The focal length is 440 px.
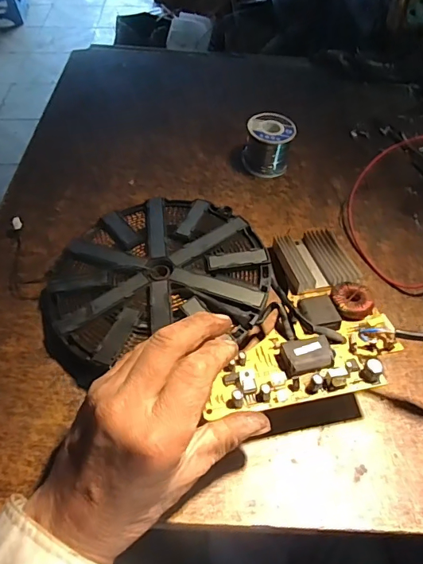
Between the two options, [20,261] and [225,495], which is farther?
[20,261]

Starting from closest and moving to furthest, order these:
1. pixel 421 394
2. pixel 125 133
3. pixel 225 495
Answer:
pixel 225 495
pixel 421 394
pixel 125 133

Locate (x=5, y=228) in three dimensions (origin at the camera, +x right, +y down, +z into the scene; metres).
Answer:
(-0.200, -0.052, 0.432)

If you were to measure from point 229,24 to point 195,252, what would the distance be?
2.055 metres

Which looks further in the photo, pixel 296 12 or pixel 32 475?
pixel 296 12

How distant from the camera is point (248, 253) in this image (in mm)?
380

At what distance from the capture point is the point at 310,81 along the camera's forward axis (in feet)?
2.075

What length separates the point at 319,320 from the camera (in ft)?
1.157

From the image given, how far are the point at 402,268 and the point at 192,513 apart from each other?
0.293m

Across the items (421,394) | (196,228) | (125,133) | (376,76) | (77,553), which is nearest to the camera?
(77,553)

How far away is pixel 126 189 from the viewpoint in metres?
0.472

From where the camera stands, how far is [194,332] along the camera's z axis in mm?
272

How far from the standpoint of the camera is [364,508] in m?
0.309

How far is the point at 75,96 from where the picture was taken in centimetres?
57.0

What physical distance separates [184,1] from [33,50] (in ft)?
2.762

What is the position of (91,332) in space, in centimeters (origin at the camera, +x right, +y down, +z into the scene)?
(-9.3, 3.9, 35.0)

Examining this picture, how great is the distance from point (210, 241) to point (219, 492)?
0.198m

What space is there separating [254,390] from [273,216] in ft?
0.693

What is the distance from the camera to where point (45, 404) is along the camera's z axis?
33.7 centimetres

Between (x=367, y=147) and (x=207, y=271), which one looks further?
(x=367, y=147)

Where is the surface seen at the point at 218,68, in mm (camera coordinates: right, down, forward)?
(10, -320, 649)

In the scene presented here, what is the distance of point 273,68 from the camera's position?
2.155 ft

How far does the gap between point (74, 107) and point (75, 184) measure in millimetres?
146
